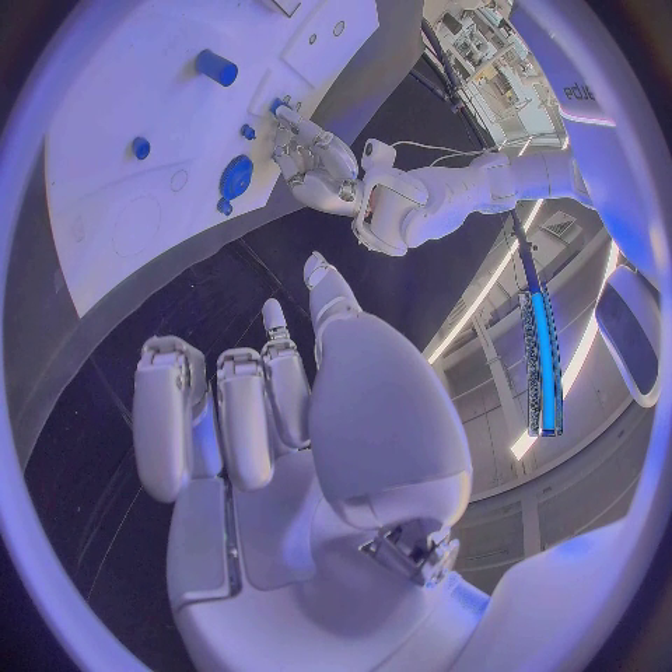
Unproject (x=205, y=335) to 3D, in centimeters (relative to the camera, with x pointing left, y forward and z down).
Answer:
(50.5, 67.0, 0.0)

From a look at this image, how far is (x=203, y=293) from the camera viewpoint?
676 millimetres

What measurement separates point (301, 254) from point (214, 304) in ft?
1.551

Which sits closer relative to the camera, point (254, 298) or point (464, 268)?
point (254, 298)

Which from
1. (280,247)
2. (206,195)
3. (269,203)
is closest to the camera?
(206,195)

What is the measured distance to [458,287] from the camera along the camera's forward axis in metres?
1.123

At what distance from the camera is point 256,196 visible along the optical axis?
1.101 feet

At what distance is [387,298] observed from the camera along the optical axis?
3.608 ft

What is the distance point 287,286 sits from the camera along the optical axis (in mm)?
969

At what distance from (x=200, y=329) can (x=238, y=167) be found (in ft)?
2.040

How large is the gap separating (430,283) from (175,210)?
1262mm

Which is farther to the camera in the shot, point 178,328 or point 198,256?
point 178,328

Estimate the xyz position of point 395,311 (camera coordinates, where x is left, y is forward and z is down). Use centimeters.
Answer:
(-41.1, 112.9, -11.9)

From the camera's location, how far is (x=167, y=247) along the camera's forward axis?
0.190 meters

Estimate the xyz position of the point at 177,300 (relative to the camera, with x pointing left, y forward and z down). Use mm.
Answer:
(590, 586, -109)

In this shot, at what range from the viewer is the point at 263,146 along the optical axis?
0.769 ft

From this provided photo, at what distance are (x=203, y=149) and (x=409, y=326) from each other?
48.37 inches

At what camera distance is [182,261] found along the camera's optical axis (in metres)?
0.246

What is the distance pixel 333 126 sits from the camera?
366 millimetres

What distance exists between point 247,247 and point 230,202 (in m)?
0.646

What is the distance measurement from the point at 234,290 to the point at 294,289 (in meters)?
0.324

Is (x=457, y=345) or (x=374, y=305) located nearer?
(x=374, y=305)

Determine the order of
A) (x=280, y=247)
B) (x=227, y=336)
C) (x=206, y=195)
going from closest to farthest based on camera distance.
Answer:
1. (x=206, y=195)
2. (x=227, y=336)
3. (x=280, y=247)
